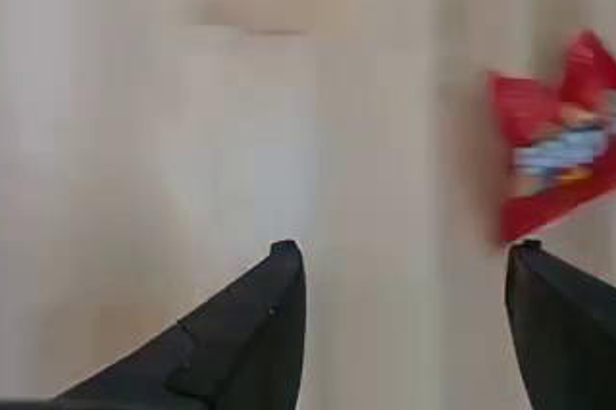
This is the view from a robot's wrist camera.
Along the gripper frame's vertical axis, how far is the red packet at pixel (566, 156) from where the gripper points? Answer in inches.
Down: 0.9 inches.
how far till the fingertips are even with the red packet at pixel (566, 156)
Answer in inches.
4.9 inches.
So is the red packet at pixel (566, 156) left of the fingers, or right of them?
Right.
